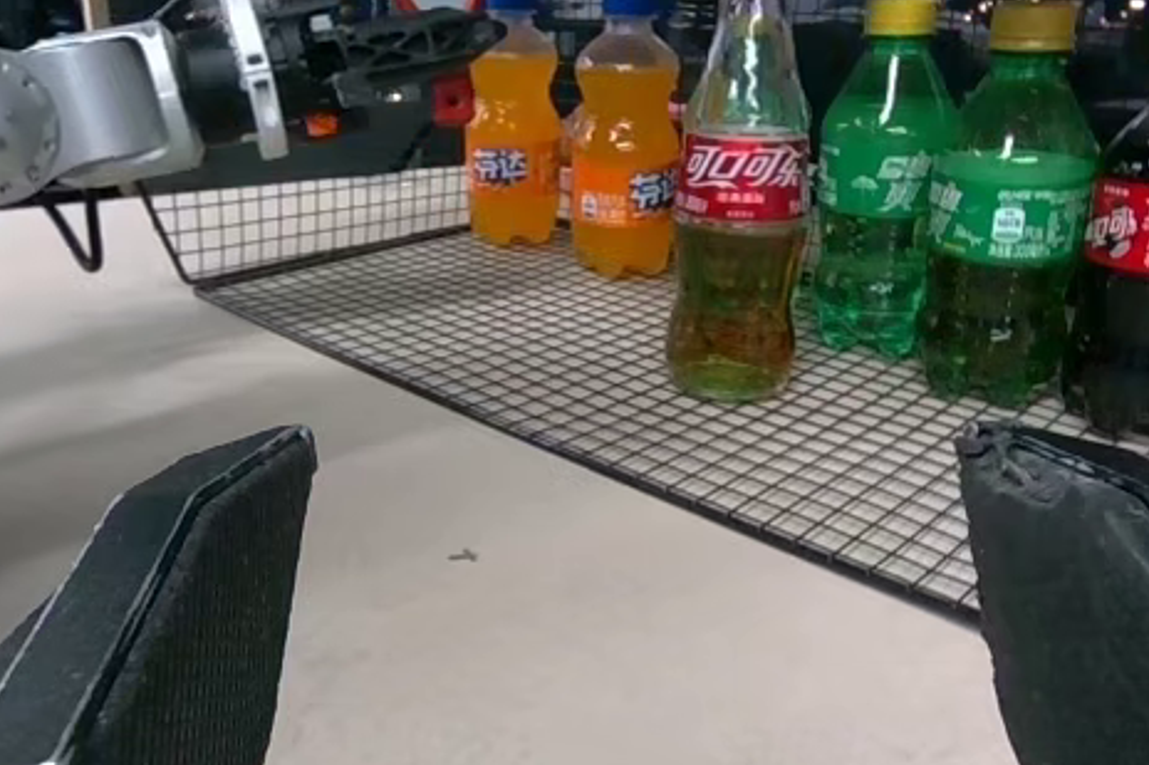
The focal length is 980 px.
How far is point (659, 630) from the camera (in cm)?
26.8
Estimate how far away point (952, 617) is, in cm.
27.4
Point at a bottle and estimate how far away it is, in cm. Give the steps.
Location: (744, 149)
Endpoints: (685, 167), (806, 175)
Span in the image = √((806 − 685)² + (175 − 167)²) = 121 px
Real span ≈ 4.6 cm
Distance from the camera = focal length × real span / span in the image = 980 × 4.6 / 121 = 37.3 cm
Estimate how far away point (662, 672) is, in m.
0.25
